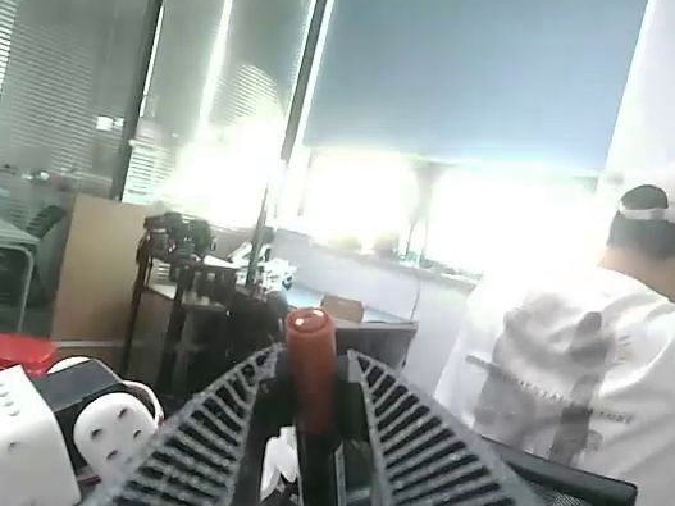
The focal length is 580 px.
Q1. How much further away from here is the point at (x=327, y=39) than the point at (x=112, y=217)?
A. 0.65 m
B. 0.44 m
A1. A. 0.65 m

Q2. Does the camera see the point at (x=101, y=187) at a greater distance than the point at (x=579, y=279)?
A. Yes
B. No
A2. A. Yes

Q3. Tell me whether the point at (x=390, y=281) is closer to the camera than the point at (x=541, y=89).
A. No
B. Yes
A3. A. No

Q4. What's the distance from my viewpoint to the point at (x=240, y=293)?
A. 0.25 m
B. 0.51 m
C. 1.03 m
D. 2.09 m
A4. D. 2.09 m

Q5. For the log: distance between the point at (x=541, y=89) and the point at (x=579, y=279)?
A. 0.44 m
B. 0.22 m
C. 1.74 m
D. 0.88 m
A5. C. 1.74 m

